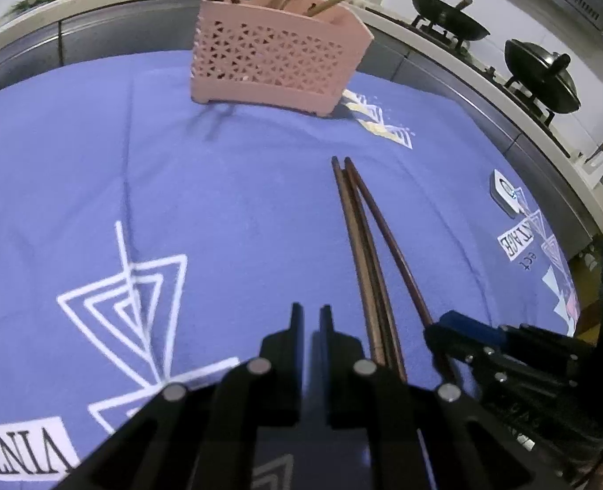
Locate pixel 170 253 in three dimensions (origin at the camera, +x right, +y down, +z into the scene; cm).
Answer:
(-7.5, 0.5, 14.3)

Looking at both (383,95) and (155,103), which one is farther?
(383,95)

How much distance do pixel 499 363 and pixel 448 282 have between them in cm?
9.9

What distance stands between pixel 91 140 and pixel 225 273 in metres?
0.169

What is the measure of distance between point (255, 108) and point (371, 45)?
25.12 inches

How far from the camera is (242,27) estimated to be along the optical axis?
0.169 meters

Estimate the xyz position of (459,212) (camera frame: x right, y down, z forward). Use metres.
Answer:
(0.173, -0.037, 0.265)

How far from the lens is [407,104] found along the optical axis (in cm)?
41.7

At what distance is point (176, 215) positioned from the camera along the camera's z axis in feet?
0.517

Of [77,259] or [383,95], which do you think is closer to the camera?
[77,259]

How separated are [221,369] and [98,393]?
0.225 feet

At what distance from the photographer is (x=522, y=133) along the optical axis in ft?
1.531

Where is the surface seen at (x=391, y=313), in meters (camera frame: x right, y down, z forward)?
(0.059, 0.044, 0.168)

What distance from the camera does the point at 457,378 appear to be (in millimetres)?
159

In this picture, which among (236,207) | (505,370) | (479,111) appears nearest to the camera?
(505,370)

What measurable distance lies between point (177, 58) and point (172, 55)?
2.5cm

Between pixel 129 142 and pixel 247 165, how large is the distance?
101mm

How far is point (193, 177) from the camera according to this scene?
0.177m

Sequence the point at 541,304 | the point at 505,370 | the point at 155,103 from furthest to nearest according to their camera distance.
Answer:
the point at 541,304, the point at 155,103, the point at 505,370

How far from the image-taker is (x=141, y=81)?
0.226 m

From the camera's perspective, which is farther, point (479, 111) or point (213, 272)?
point (479, 111)

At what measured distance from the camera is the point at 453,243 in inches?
9.17

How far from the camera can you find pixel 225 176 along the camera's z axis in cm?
18.6
